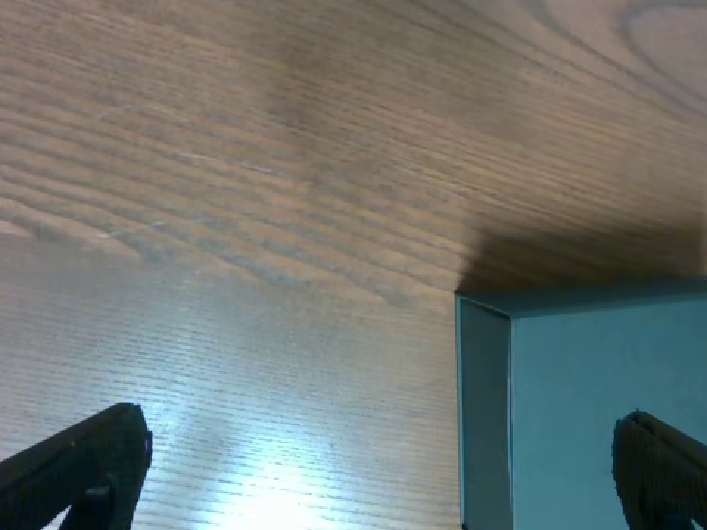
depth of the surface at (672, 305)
28.1 cm
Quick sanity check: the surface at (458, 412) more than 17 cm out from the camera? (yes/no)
yes
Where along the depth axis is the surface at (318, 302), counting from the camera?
32.7 cm
